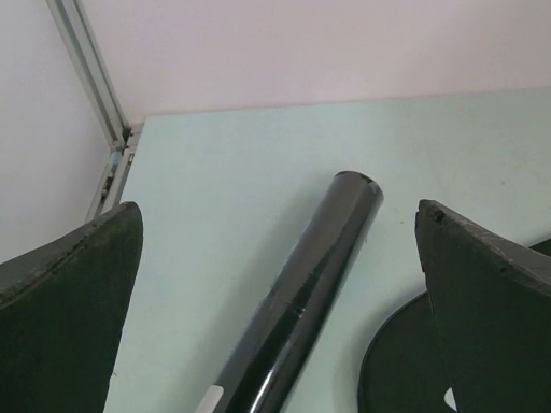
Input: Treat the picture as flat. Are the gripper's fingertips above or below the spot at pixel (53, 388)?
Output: above
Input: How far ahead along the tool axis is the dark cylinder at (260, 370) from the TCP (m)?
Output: 0.027 metres
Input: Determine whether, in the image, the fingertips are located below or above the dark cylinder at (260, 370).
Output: above
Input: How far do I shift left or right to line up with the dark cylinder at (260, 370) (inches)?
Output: left 0.7 inches
